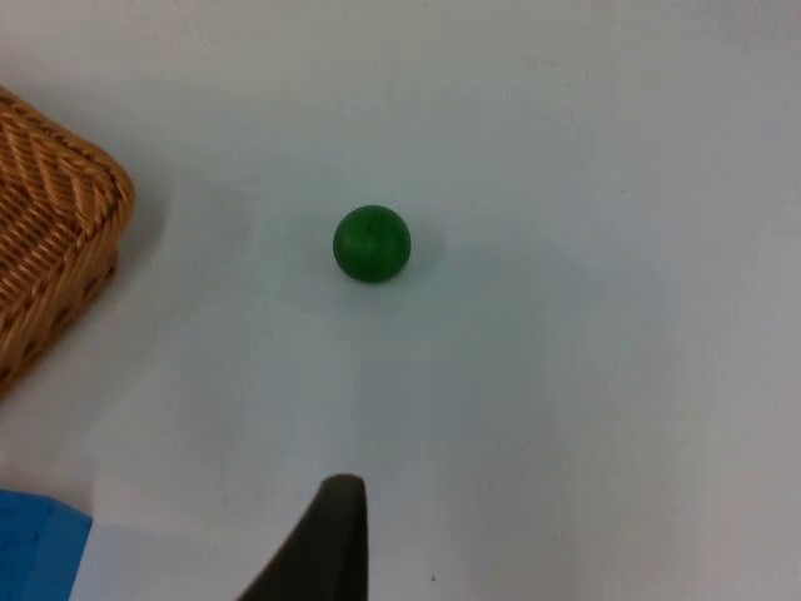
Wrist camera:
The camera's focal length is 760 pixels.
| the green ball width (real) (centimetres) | 4 |
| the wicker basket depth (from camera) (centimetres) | 44 |
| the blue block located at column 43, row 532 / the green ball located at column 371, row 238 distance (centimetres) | 21 |
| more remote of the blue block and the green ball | green ball |
